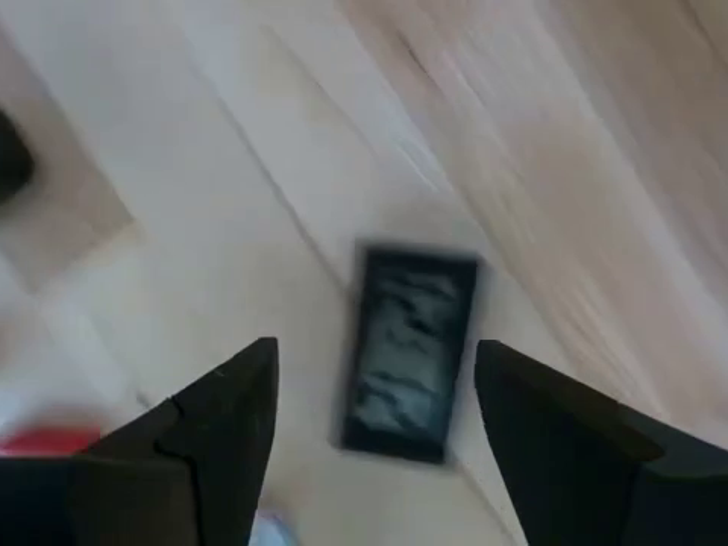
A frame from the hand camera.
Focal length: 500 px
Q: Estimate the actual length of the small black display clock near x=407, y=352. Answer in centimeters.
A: 6.1 centimeters.
